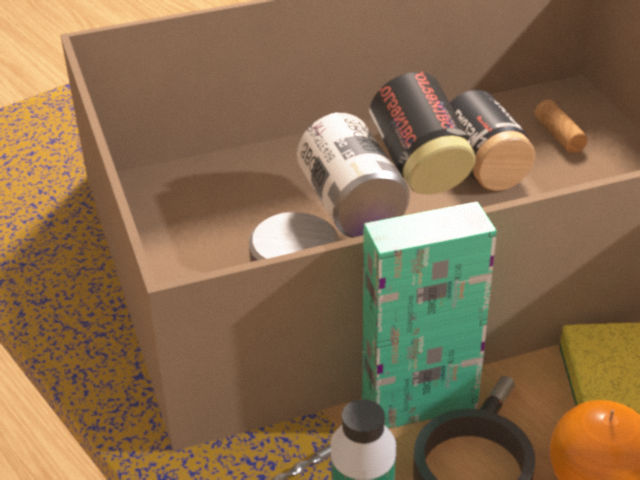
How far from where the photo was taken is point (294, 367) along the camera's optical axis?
861mm

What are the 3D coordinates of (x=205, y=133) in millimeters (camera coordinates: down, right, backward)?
(-115, -123, -1176)

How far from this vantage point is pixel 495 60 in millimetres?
1248

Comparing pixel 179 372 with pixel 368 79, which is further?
pixel 368 79

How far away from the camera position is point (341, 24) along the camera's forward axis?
1.151m

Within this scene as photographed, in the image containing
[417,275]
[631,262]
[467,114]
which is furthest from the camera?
[467,114]

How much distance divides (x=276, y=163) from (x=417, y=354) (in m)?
0.396

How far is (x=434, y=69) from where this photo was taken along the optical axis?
48.30 inches

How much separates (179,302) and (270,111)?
449 millimetres

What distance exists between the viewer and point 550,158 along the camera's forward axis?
3.846 feet

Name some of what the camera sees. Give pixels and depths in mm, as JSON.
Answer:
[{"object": "jar", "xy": [422, 133], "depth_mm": 965}, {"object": "cylinder", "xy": [561, 126], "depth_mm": 1180}]

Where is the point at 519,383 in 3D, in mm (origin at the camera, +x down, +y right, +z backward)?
(121, 168, -921)

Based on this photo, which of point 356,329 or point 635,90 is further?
point 635,90

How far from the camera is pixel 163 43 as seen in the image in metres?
1.095

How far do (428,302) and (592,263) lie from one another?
0.585 feet

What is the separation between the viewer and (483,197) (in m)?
1.121

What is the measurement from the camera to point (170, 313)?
2.570 feet

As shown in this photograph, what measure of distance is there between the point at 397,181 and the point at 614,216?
19.2cm
